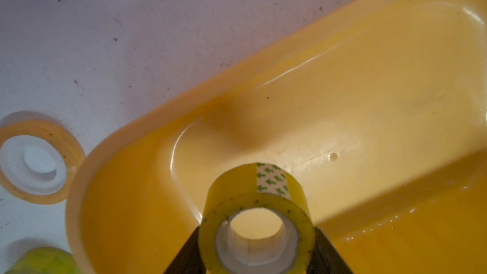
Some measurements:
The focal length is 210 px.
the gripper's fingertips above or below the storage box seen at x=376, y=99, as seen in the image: Below.
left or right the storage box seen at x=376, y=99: Right.
